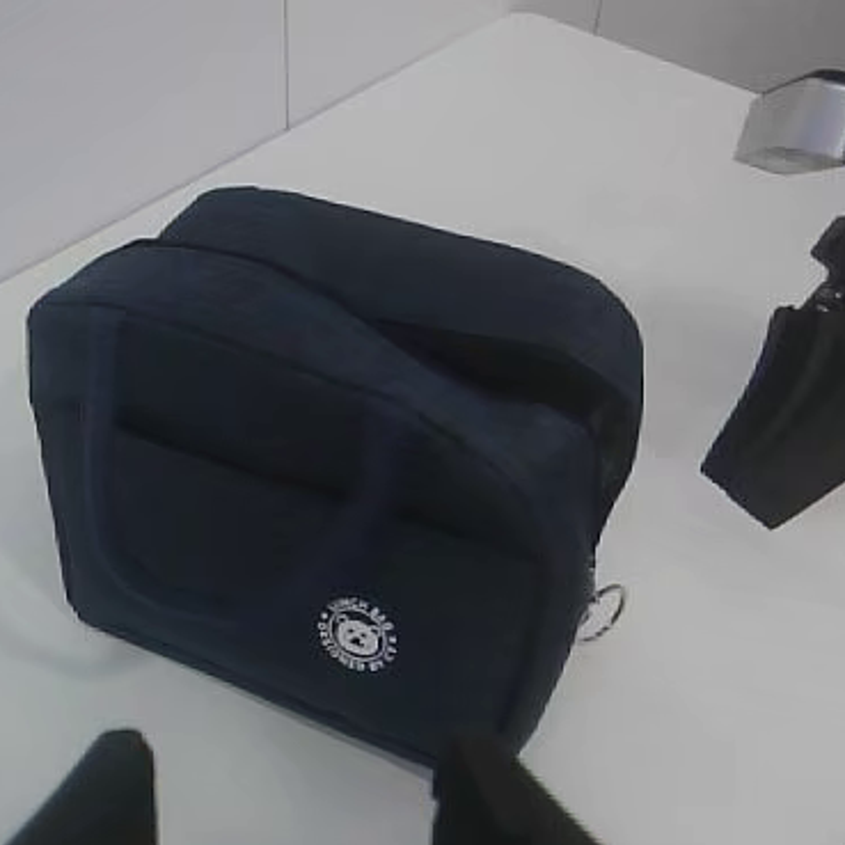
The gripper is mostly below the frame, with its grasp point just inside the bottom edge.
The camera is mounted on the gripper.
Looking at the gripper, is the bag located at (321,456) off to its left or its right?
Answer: Right.
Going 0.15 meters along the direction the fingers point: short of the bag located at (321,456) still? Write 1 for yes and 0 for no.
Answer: 1
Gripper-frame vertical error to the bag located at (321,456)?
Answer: 0.044 meters down.
